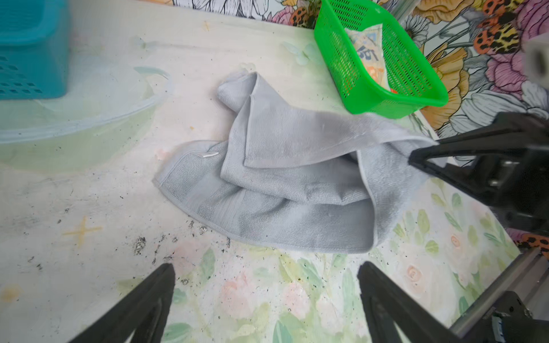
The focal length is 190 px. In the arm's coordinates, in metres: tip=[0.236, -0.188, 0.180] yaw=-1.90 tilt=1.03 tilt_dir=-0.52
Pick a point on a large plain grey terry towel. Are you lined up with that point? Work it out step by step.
Large plain grey terry towel: at (277, 186)
Going straight down, the gripper lands at: (222, 282)
Error right in the image ~ 0.059 m
Error up in the image ~ 0.109 m
Image right, in the arm's axes = (cos(yaw), sin(yaw)) = (cos(-1.90), sin(-1.90)) = (-0.323, -0.946)
Image up, in the arm's axes = (-sin(yaw), cos(yaw)) = (0.946, -0.323)
Move = error right * image right + error up * image up = 0.059 * (-0.323, -0.946) + 0.109 * (0.946, -0.323) = (0.084, -0.091) m
New position = tip + move = (0.236, -0.188) + (0.084, -0.091) = (0.320, -0.279) m
Length of the move = sqrt(0.084**2 + (-0.091)**2) = 0.124 m
Lined up (within 0.02 m)? 0.124 >= 0.02, so no
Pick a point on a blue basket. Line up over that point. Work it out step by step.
Blue basket: at (41, 29)
Going straight down, the gripper lands at: (222, 282)
Error right in the image ~ -0.208 m
Error up in the image ~ 0.196 m
Image right, in the arm's axes = (cos(yaw), sin(yaw)) = (cos(-1.90), sin(-1.90)) = (-0.323, -0.946)
Image up, in the arm's axes = (-sin(yaw), cos(yaw)) = (0.946, -0.323)
Move = error right * image right + error up * image up = -0.208 * (-0.323, -0.946) + 0.196 * (0.946, -0.323) = (0.253, 0.133) m
New position = tip + move = (0.236, -0.188) + (0.253, 0.133) = (0.489, -0.055) m
Length of the move = sqrt(0.253**2 + 0.133**2) = 0.286 m
Already lined up (within 0.02 m)? 0.286 >= 0.02, so no
